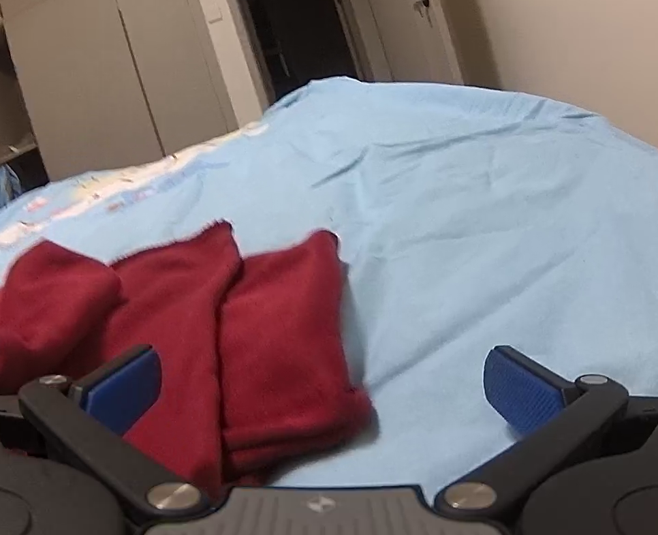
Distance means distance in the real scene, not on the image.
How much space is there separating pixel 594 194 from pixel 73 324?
250 millimetres

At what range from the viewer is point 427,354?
20.4cm

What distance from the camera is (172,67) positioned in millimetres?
2702

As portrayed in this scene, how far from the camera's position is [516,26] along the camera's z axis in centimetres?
198.8

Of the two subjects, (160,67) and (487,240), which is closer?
(487,240)

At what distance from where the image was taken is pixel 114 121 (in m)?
2.76

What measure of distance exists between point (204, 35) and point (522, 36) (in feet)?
5.78

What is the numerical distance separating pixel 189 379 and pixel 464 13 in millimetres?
2751

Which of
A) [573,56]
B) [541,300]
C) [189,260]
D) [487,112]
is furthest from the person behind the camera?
[573,56]

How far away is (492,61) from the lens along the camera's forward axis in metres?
2.37

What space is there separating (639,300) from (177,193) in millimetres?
673

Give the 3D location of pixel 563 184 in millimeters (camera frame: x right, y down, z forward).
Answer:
(130, -44, 257)

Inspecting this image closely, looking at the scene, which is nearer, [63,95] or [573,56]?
[573,56]

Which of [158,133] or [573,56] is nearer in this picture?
[573,56]

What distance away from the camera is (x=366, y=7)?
11.990 feet

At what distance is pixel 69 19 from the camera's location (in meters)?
2.53

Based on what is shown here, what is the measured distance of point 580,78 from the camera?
171.6 centimetres

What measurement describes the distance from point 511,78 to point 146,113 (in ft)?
6.72

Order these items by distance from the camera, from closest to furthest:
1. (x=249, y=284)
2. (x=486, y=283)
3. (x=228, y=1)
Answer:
(x=486, y=283)
(x=249, y=284)
(x=228, y=1)

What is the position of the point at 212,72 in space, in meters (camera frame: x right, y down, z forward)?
(-0.676, -1.121, 2.741)

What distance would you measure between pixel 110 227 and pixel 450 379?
0.61 meters

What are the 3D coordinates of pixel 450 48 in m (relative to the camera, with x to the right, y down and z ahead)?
(0.541, -0.959, 2.050)

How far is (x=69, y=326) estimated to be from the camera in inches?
7.98
